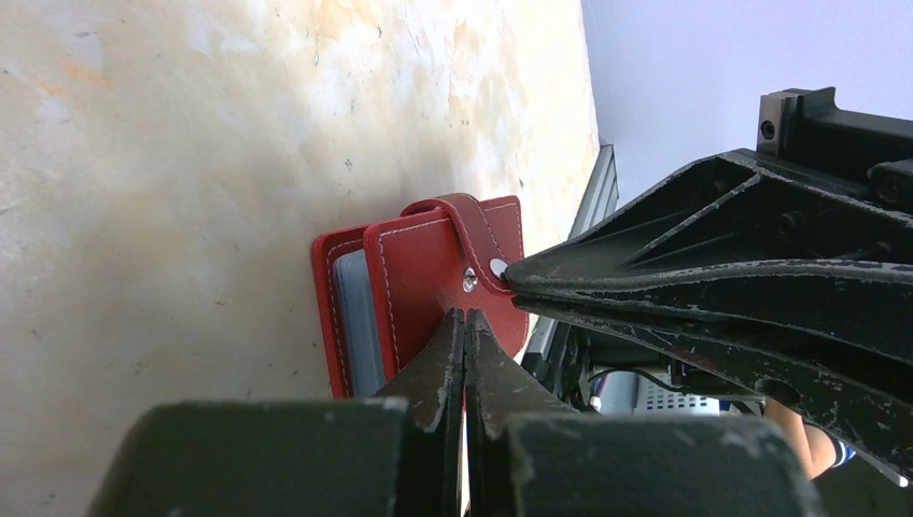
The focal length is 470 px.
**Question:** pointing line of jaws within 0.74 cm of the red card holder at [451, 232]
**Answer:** No.

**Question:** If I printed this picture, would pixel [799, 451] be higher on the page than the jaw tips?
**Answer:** No.

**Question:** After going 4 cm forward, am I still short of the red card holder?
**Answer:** No.

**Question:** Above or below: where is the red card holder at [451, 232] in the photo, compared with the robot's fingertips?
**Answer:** Above.

